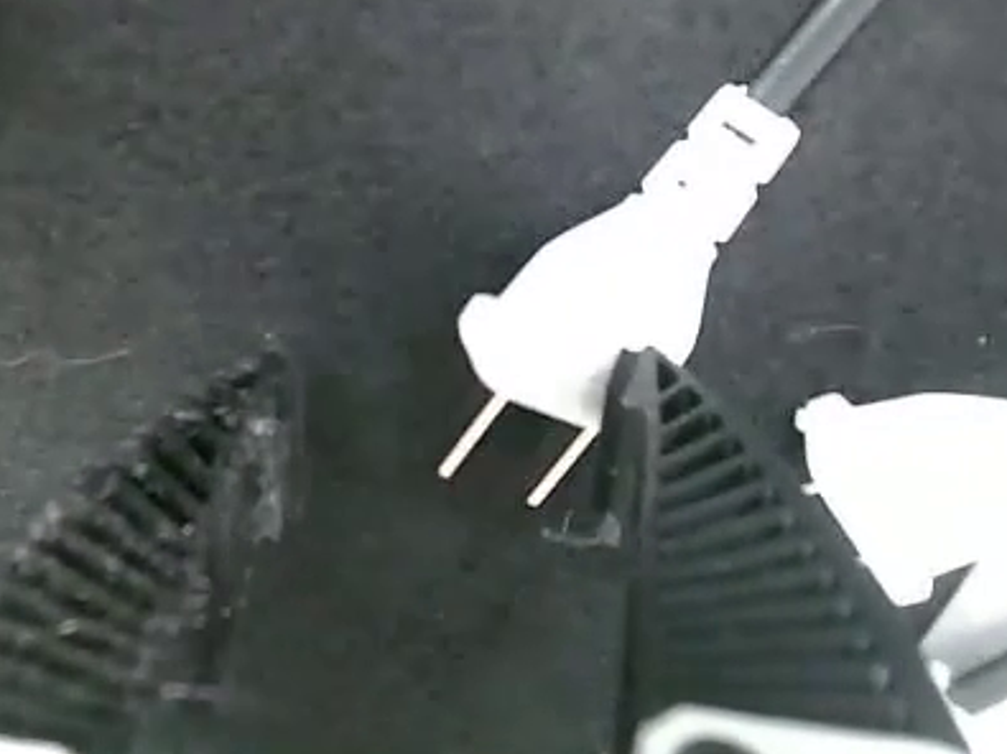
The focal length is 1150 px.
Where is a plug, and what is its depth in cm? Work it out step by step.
Position in the image: (623, 284)
Edges: (439, 468), (787, 121)
Size in the image = √((787 - 439)² + (468 - 121)²) = 491 px
Real size ≈ 5.7 cm
Depth = focal length × real size / size in the image = 1150 × 5.7 / 491 = 13.4 cm
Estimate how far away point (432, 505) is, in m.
0.143
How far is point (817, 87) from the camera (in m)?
0.118
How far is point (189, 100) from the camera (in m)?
0.121
